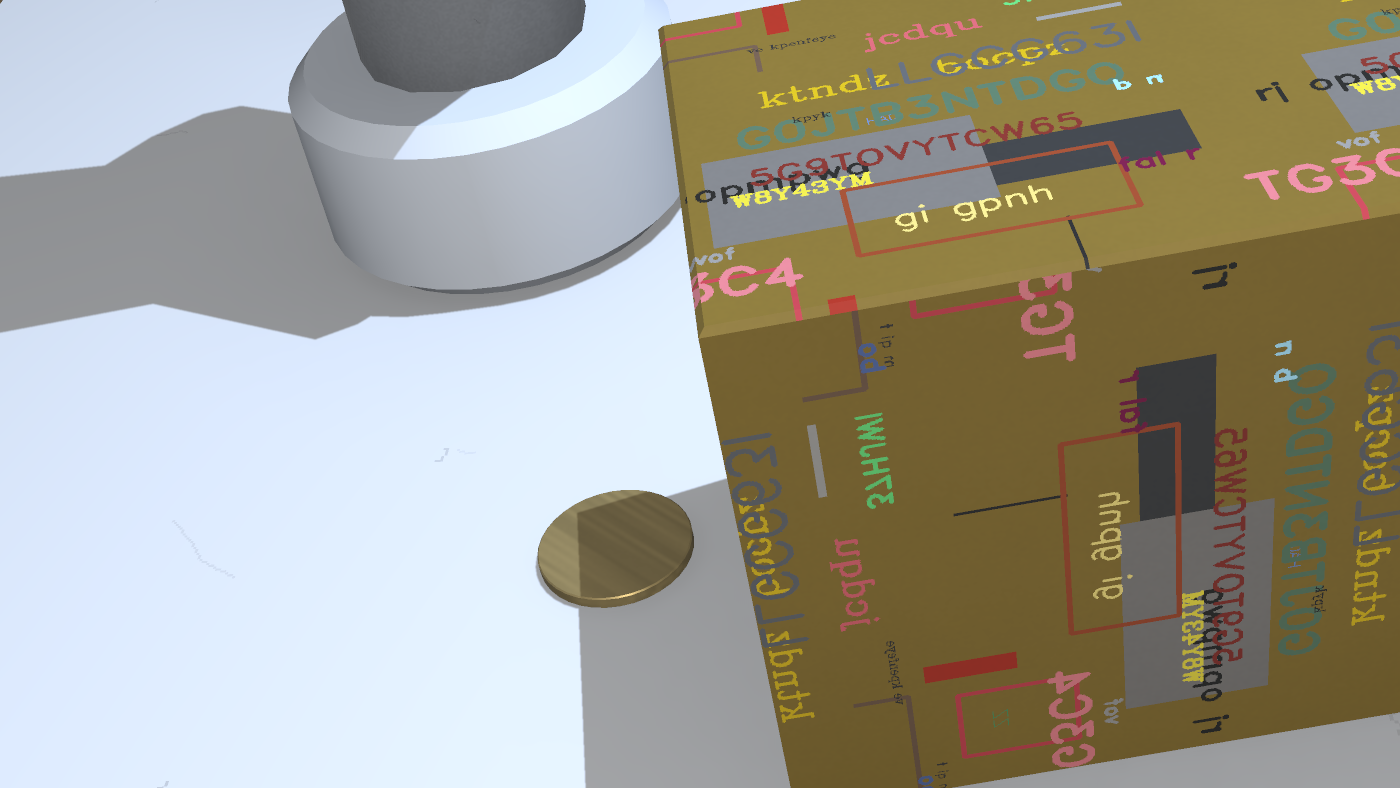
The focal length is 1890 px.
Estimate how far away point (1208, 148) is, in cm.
19.9
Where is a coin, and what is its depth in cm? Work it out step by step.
Position in the image: (615, 548)
Endpoints: (539, 567), (691, 529)
Apparent size = sqrt((691 - 539)^2 + (567 - 529)^2) = 157 px
Physical size ≈ 2.3 cm
Depth = focal length * physical size / apparent size = 1890 * 2.3 / 157 = 27.7 cm
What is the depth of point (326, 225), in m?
0.363
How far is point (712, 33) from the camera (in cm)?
23.6
